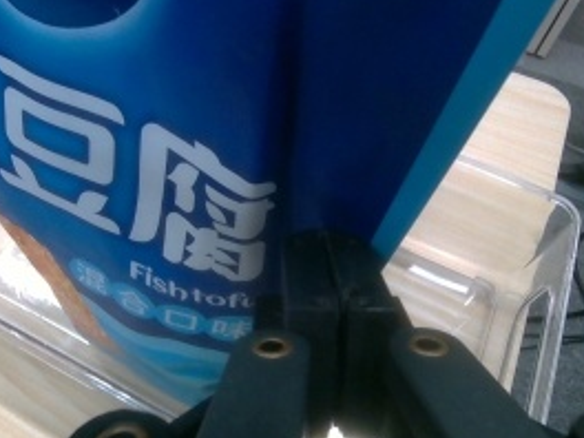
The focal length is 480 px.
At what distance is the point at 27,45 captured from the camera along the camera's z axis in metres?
0.102

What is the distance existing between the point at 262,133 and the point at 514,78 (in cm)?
33.9

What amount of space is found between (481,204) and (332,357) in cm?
25.4

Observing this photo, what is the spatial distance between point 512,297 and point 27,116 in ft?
0.819

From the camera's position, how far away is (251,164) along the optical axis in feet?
0.336

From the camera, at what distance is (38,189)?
0.418 ft

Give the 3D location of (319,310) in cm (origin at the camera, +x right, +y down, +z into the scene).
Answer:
(0.4, 1.5, 7.6)

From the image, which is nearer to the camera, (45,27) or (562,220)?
(45,27)

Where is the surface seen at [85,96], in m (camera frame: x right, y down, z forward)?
(-0.045, -0.027, 0.104)

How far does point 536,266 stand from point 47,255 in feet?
0.747

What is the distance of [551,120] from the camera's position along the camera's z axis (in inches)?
13.77

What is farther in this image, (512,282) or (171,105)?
(512,282)

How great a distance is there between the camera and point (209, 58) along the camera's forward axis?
8.9cm

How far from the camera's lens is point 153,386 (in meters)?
0.219

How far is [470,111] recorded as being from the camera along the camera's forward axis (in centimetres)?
8.6

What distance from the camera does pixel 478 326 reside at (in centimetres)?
25.7

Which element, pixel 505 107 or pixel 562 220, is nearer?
pixel 562 220

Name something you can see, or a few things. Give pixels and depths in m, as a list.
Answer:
- bin [516,268]: 0.277 m
- bag [138,144]: 0.107 m
